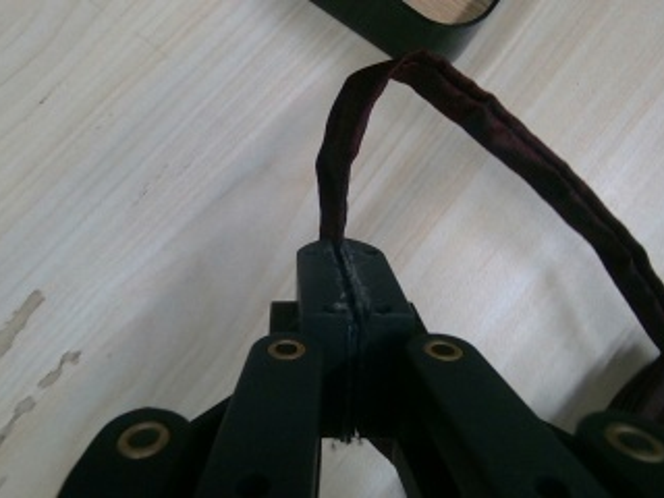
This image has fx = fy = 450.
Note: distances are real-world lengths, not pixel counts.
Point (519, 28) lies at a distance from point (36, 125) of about 0.207 m.
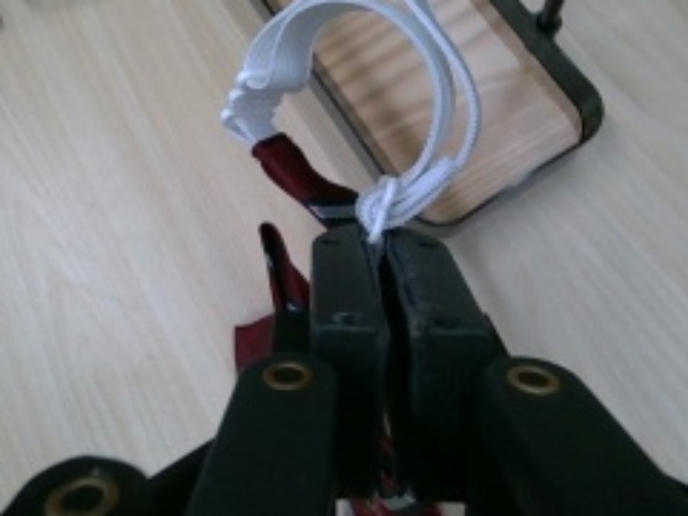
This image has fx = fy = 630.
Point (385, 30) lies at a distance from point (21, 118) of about 0.195 m.
